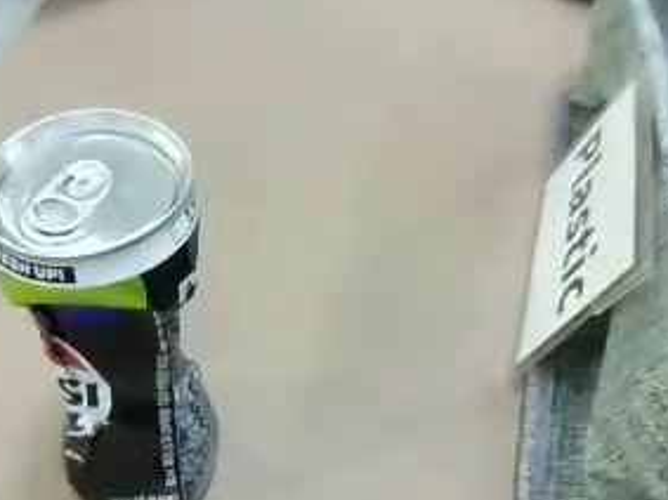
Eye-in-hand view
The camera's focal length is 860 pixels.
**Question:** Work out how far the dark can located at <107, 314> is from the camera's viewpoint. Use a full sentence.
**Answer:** The dark can located at <107, 314> is at a depth of 201 mm.

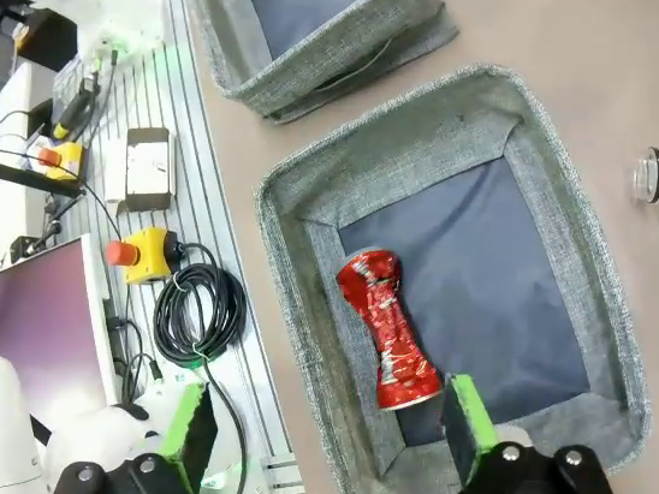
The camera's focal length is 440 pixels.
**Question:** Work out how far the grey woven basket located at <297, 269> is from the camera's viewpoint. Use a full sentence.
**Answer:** The grey woven basket located at <297, 269> is at a depth of 348 mm.

